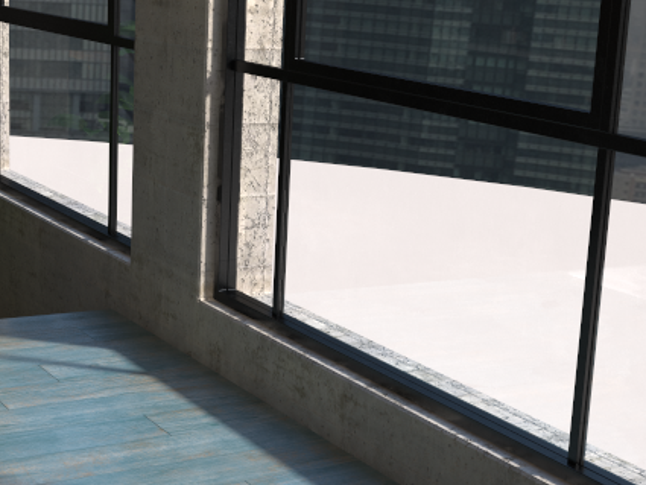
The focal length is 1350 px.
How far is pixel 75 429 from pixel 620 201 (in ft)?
4.72

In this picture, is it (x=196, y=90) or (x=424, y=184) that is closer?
(x=424, y=184)

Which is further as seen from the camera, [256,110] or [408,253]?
[256,110]

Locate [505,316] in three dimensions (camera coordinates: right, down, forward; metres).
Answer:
(0.36, 0.15, 2.66)

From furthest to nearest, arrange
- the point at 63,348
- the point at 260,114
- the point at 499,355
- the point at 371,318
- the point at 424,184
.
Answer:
the point at 63,348 > the point at 260,114 > the point at 371,318 > the point at 424,184 > the point at 499,355

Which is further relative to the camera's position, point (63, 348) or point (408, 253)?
point (63, 348)

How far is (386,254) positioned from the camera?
302cm

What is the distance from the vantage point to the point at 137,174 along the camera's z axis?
4.00 meters

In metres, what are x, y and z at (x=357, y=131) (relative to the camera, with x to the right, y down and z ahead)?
(0.08, -0.25, 3.09)

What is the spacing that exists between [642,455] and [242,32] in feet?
5.54

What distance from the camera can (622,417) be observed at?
7.84 feet

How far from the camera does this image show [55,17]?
4665 millimetres

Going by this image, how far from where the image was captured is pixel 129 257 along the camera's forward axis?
418 centimetres

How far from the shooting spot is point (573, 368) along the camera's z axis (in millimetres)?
2496

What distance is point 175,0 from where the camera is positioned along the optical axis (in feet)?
12.1

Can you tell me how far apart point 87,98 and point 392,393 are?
6.39 feet

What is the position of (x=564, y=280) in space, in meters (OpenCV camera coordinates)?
(0.45, 0.07, 2.50)

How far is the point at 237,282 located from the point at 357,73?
32.4 inches

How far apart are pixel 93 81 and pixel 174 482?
193 centimetres

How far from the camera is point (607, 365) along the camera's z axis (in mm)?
2415

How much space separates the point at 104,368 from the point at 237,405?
45 centimetres

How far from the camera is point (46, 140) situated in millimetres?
4843

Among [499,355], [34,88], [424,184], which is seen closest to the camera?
[499,355]
